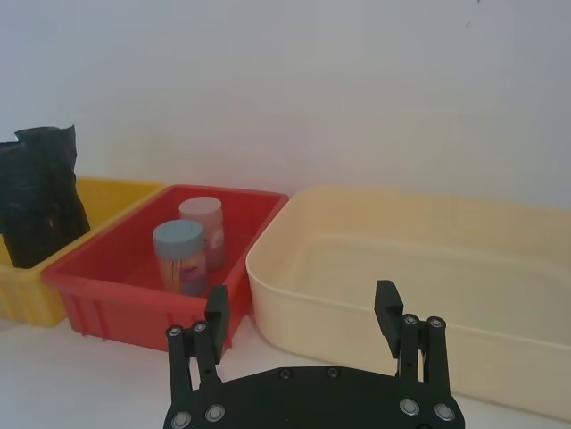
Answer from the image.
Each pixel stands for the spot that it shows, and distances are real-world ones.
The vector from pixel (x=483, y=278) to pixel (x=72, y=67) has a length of sixty-nine centimetres.
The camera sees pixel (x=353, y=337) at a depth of twenty-nine centimetres.
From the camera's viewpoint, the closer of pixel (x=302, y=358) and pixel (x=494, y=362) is pixel (x=494, y=362).
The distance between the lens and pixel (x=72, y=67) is fifty-seven centimetres.
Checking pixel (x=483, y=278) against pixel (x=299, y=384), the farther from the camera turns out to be pixel (x=483, y=278).
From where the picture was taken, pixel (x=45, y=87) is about sixty-one centimetres away.
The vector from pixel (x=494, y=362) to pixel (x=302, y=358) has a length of sixteen centimetres.
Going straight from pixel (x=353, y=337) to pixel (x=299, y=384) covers twenty centimetres.
